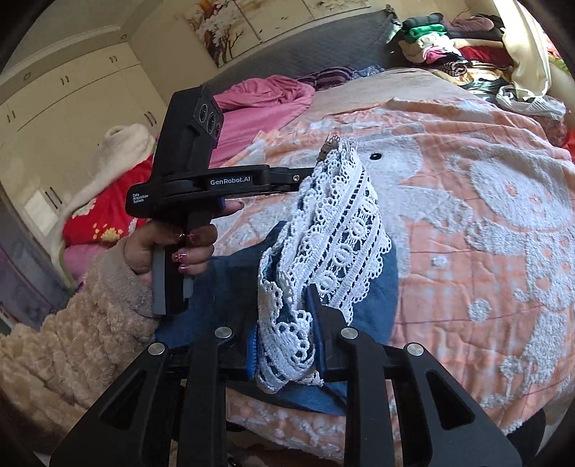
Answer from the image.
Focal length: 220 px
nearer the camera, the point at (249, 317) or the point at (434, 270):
The point at (249, 317)
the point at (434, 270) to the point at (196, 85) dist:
299.2 cm
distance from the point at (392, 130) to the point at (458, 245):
34.5 cm
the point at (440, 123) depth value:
34.8 cm
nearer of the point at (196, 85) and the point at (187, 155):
The point at (187, 155)
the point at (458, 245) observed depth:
18.8 cm
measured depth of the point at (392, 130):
41.8 cm
